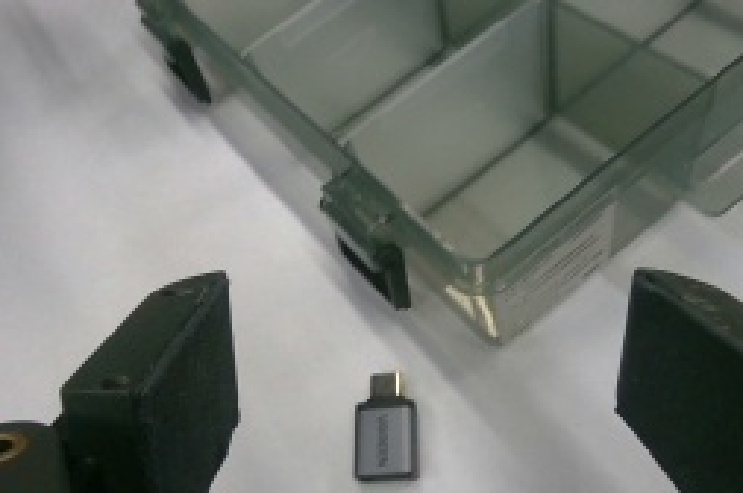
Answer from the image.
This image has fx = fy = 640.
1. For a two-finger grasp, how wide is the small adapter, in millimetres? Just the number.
14
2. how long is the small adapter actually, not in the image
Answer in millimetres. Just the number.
26
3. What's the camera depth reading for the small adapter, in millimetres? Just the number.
150
